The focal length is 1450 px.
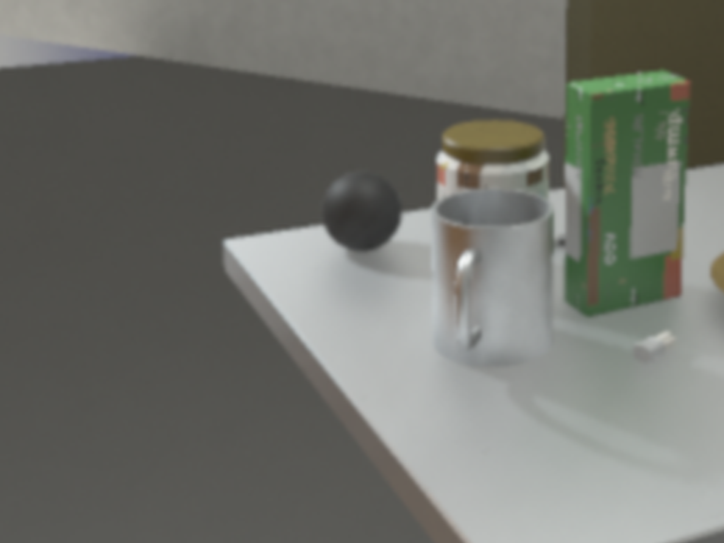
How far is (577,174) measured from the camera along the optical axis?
42.93 inches

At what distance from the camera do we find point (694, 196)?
1.37 meters

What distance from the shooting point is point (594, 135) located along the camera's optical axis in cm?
106.3

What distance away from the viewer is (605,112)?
106.0 centimetres

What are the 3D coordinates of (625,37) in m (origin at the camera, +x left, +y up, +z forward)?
(-0.468, 0.418, 2.559)

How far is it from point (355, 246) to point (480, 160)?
16.4 centimetres

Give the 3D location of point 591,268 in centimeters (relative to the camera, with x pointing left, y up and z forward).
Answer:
(-17.4, 0.1, 110.3)

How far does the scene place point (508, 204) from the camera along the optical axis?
1088 millimetres

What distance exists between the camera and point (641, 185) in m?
1.09

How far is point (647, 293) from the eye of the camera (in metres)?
1.13

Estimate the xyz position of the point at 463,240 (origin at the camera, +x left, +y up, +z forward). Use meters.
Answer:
(-0.071, 0.021, 1.019)

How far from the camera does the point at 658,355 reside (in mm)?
1040

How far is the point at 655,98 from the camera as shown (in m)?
1.07
